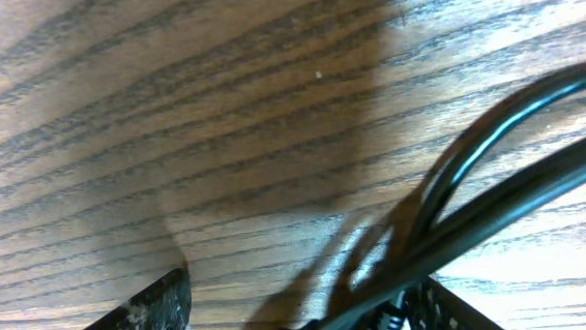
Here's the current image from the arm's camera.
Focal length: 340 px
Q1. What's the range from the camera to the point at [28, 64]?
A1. About 0.073 m.

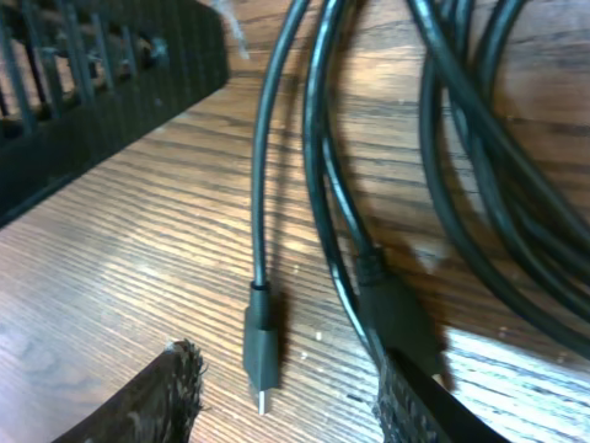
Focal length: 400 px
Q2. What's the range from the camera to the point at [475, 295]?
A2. About 0.099 m.

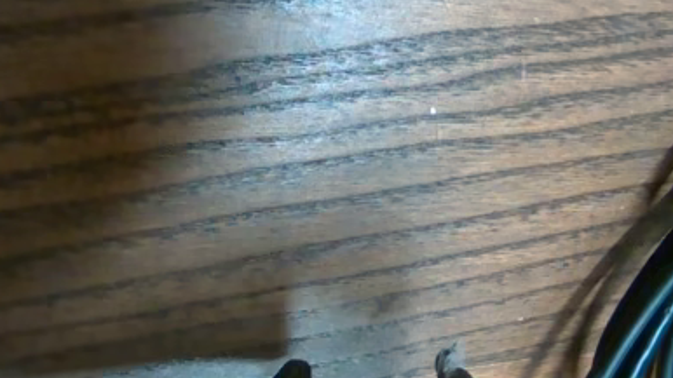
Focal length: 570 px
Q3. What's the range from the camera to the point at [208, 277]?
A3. About 0.097 m.

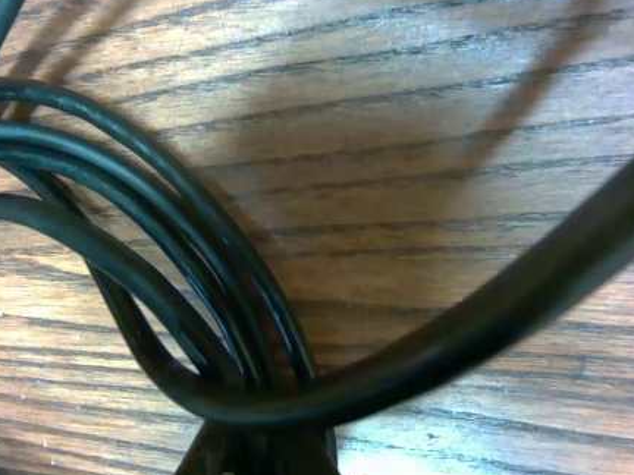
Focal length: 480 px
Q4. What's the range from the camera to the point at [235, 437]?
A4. About 0.072 m.

